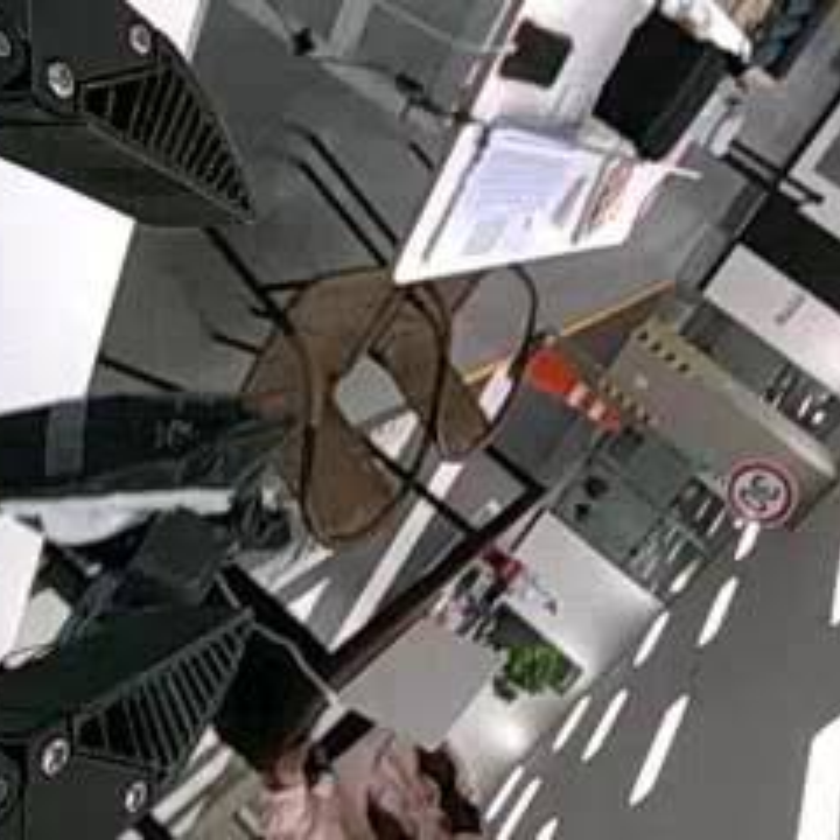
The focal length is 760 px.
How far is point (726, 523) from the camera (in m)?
9.92
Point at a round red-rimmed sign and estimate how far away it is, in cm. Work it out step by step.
Pixel: (761, 481)
Edges: (729, 495), (796, 495)
Size in the image = 796 − 729 = 67 px
True size ≈ 41.0 cm
Distance = focal length × true size / size in the image = 760 × 41.0 / 67 = 465.1 cm
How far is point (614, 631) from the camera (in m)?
10.07
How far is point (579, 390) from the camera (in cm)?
485.9
